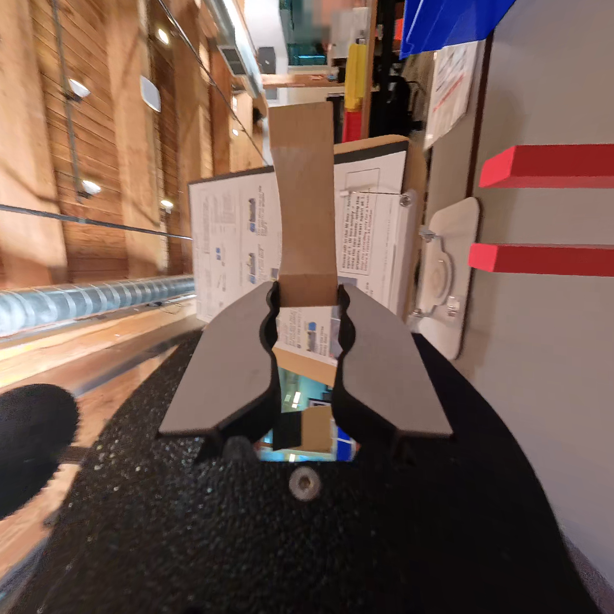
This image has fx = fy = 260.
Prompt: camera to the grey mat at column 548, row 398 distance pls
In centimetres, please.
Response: Around 20.9 centimetres.

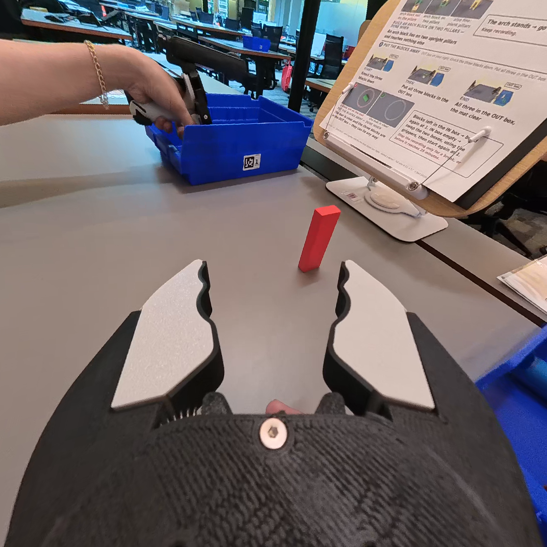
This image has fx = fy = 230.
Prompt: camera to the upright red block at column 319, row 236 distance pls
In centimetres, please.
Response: Around 27.5 centimetres.

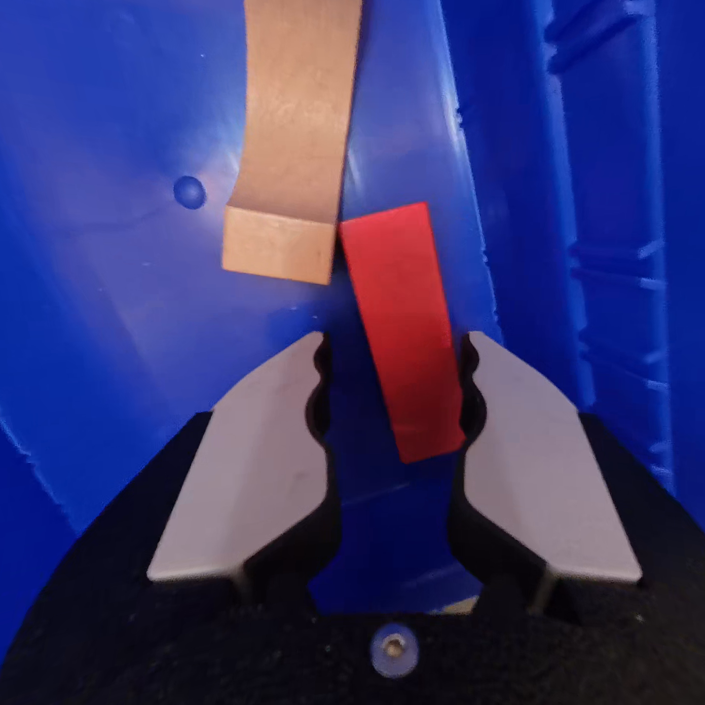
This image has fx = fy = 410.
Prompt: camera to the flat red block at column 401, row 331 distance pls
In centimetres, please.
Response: Around 13.5 centimetres.

